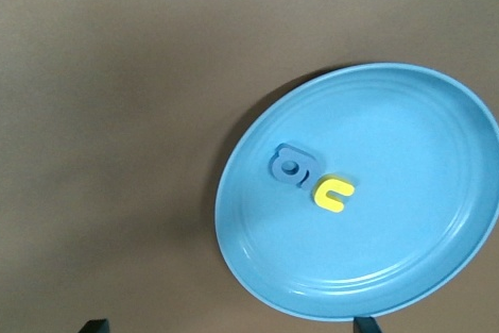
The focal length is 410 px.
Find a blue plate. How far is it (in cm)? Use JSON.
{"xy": [396, 132], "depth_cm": 27.2}
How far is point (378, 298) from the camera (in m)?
0.32
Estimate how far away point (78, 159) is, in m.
0.26
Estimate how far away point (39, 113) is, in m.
0.25
